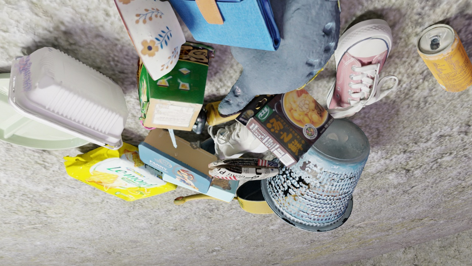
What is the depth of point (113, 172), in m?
0.780
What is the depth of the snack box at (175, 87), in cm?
54.1
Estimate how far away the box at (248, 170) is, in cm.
68.9
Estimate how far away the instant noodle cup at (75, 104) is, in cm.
51.9
